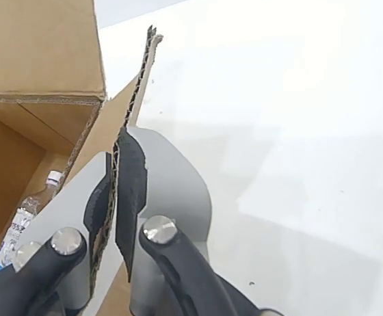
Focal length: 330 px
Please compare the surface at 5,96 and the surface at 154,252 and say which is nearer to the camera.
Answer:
the surface at 154,252
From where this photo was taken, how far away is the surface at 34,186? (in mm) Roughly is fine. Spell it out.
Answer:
four hundred sixty-eight millimetres
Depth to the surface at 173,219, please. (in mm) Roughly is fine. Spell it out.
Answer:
ninety-seven millimetres
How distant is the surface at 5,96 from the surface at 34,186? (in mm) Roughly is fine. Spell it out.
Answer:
one hundred seventy-six millimetres
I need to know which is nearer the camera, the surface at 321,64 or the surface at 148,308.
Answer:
the surface at 148,308
